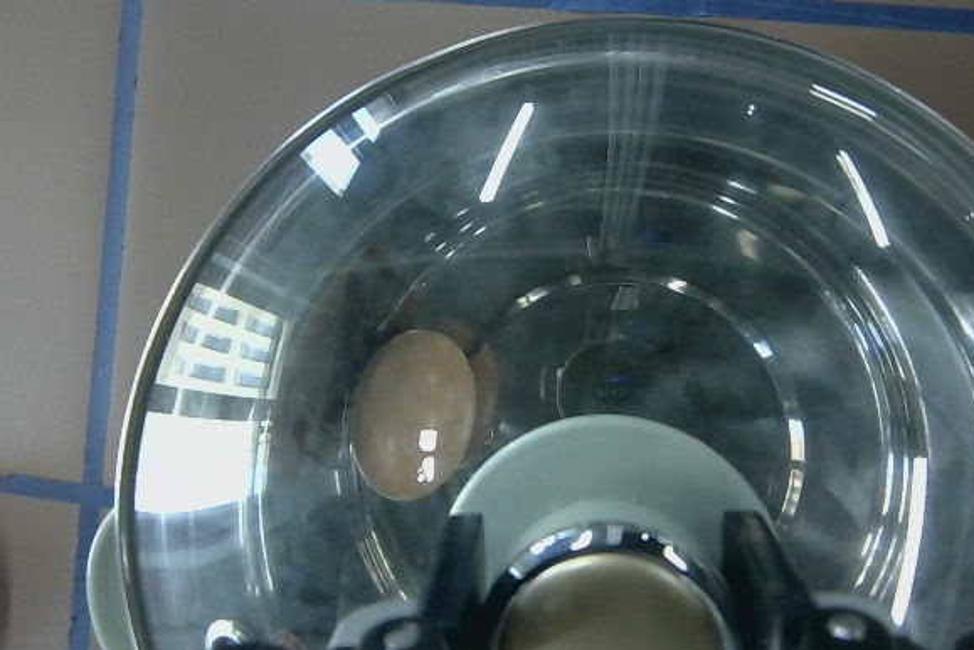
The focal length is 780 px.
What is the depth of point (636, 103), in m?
0.229
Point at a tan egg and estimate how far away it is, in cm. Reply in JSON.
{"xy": [412, 396], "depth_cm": 25.7}
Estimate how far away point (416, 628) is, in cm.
11.0
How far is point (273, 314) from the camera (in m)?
0.226
